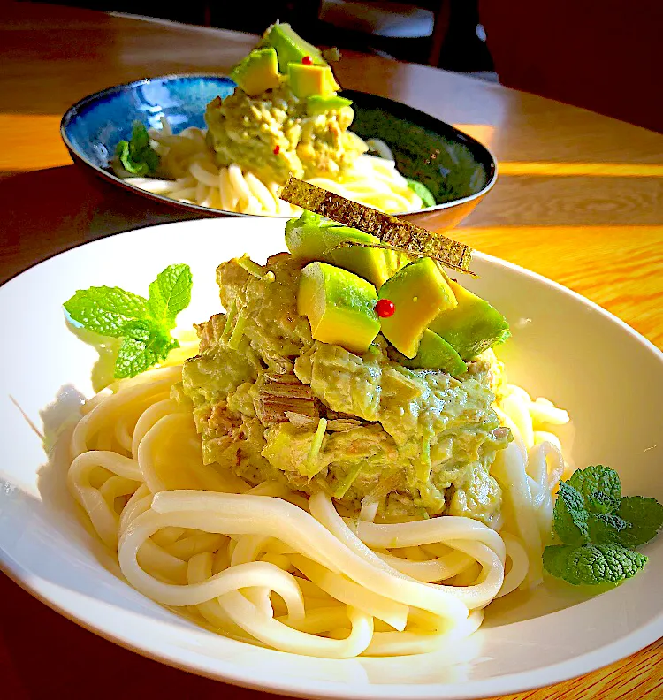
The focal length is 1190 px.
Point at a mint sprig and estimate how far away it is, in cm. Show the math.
Pixel: (135, 317)
Edge pixels: (88, 330), (190, 300)
Apparent size = sqrt((190 - 88)^2 + (330 - 300)^2) = 106 px
Actual size ≈ 3.8 cm
Distance = focal length * actual size / apparent size = 1190 * 3.8 / 106 = 42.7 cm
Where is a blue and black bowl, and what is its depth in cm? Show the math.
Pixel: (371, 120)
Edge pixels: (67, 110), (495, 166)
Apparent size = sqrt((495 - 67)^2 + (166 - 110)^2) = 432 px
Actual size ≈ 23.1 cm
Distance = focal length * actual size / apparent size = 1190 * 23.1 / 432 = 63.6 cm
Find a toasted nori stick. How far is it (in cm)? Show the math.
Pixel: (377, 225)
Edge pixels: (284, 186), (469, 261)
Apparent size = sqrt((469 - 284)^2 + (261 - 186)^2) = 200 px
Actual size ≈ 6.1 cm
Distance = focal length * actual size / apparent size = 1190 * 6.1 / 200 = 36.3 cm
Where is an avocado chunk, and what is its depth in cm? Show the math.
Pixel: (331, 252)
Edge pixels: (285, 226), (395, 270)
Apparent size = sqrt((395 - 285)^2 + (270 - 226)^2) = 118 px
Actual size ≈ 3.6 cm
Distance = focal length * actual size / apparent size = 1190 * 3.6 / 118 = 36.3 cm
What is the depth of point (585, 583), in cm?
35.0
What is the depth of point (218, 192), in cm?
60.3
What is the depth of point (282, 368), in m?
0.366
